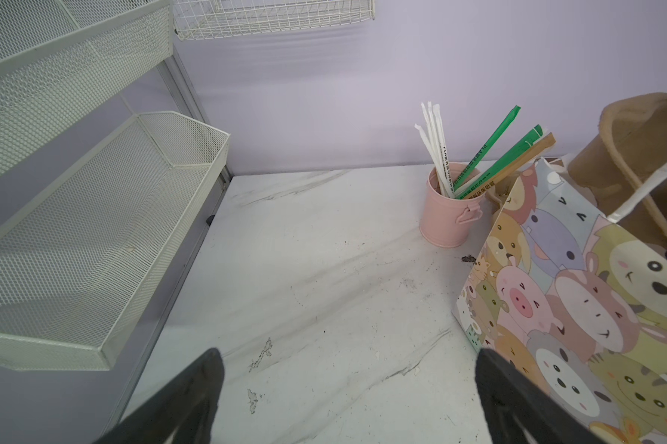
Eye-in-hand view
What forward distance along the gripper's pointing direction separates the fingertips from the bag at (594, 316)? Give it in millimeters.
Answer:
63 millimeters
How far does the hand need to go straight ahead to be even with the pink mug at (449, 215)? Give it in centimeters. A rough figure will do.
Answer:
31 centimeters
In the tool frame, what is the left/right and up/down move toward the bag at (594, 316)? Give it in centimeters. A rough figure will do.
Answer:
Right by 17 centimeters, down by 4 centimeters
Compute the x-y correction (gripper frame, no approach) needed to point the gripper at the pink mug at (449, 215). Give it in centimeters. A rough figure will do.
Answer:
Right by 17 centimeters, down by 9 centimeters
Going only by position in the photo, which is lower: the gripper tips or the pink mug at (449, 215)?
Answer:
The gripper tips
